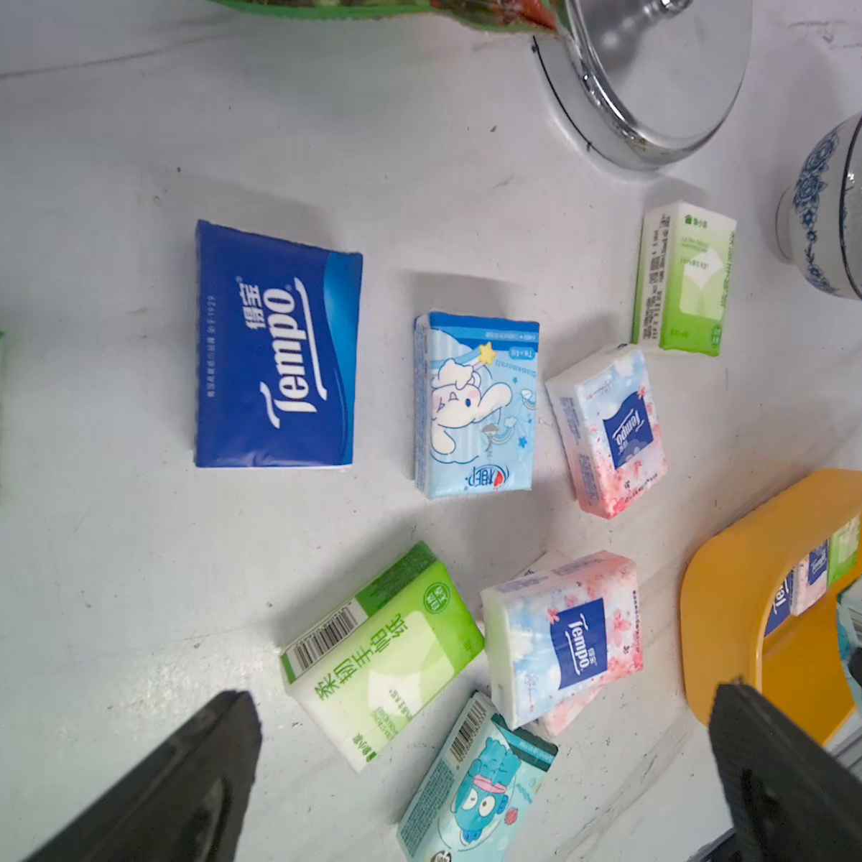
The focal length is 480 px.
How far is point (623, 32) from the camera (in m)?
0.23
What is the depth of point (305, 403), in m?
0.17
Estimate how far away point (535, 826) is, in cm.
30.1
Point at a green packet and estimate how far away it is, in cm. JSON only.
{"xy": [382, 654], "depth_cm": 19.6}
